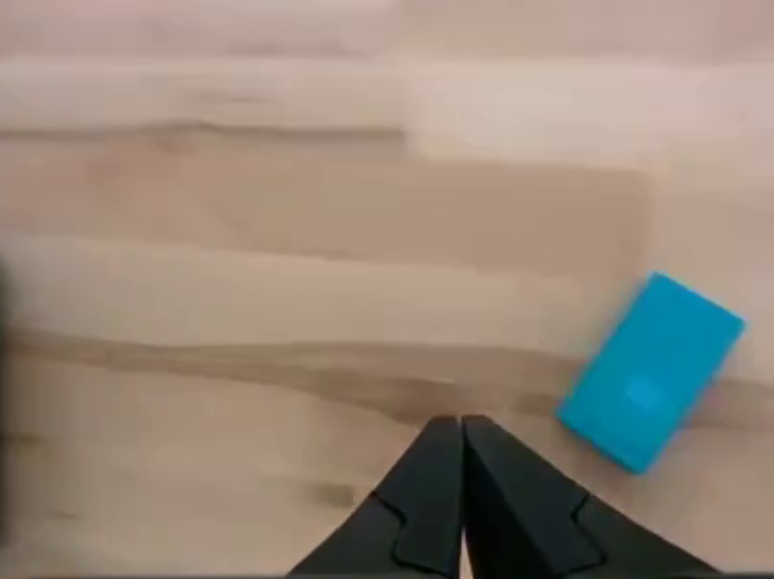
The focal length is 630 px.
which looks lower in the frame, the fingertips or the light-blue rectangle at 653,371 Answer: The fingertips are lower in the frame.
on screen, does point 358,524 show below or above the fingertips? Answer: In the image, point 358,524 is below the fingertips.
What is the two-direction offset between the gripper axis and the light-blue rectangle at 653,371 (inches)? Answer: Move 3 inches to the right and 1 inch down.
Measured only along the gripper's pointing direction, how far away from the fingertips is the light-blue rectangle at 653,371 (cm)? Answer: Around 10 centimetres to go.
